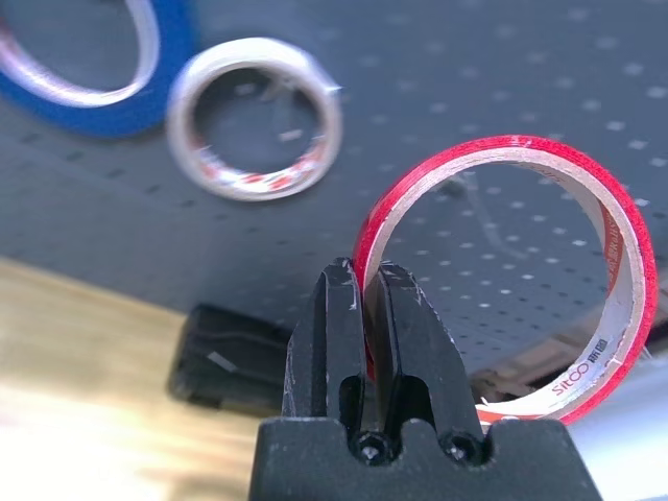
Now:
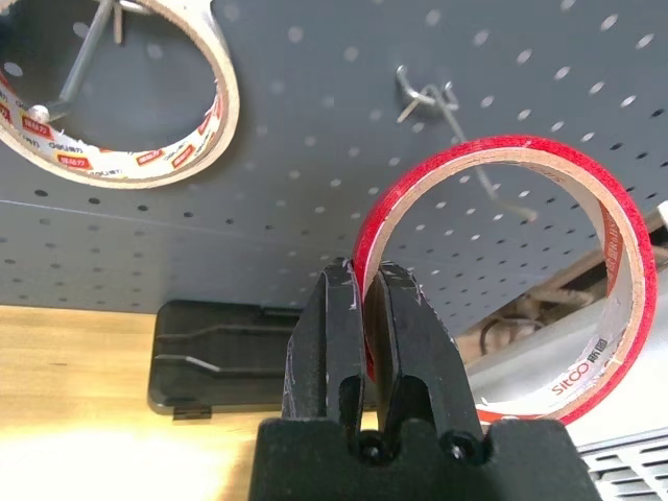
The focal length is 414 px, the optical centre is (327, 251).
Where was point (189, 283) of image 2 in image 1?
[227, 290]
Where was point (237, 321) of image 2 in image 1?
[255, 334]
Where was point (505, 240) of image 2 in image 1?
[487, 303]
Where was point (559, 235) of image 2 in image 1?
[530, 307]
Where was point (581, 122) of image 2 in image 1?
[555, 218]
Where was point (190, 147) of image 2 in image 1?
[285, 177]
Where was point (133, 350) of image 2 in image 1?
[161, 341]
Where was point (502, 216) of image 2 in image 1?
[488, 281]
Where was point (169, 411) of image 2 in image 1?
[183, 399]
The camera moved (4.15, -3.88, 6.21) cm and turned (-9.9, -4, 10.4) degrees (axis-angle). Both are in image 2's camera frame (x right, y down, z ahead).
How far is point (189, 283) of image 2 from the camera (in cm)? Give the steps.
In image 1: (227, 290)
Lens distortion: small
With the camera's turn undone = (227, 290) rotated by (9.9, 4, -10.4) degrees = (259, 233)
Parallax in x = 259 - 189 = 70 px
Pixels from centre = 259 - 327 = -68 px
Depth = (focal length × move right - pixels from centre × move ahead) / parallax = (414 × 4.15 - (-68) × 6.21) / 70 = (1718.1 - (-422.28)) / 70 = 2140.38 / 70 = 30.6 cm
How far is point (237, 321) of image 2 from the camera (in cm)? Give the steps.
In image 1: (255, 334)
Lens distortion: small
With the camera's turn undone = (255, 334) rotated by (9.9, 4, -10.4) degrees = (295, 270)
Parallax in x = 295 - 237 = 58 px
Pixels from centre = 295 - 327 = -32 px
Depth = (focal length × move right - pixels from centre × move ahead) / parallax = (414 × 4.15 - (-32) × 6.21) / 58 = (1718.1 - (-198.72)) / 58 = 1916.82 / 58 = 33.0 cm
